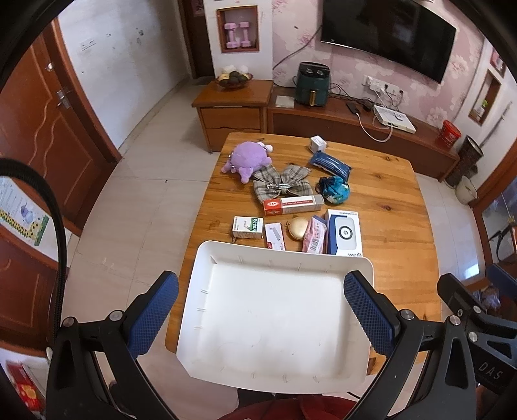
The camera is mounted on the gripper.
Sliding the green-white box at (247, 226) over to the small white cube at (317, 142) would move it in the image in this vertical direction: up.
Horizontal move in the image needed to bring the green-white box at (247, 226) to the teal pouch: right.
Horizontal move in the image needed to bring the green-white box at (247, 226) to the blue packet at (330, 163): right.
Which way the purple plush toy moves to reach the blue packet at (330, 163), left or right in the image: right.
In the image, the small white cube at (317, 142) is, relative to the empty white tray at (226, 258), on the right.
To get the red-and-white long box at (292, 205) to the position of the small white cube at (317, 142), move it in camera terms 9.8 cm right, 19.1 cm up and 9.8 cm forward.
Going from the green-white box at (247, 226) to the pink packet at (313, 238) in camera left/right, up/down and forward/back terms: 13.6 cm right, 2.5 cm down and 1.1 cm back.
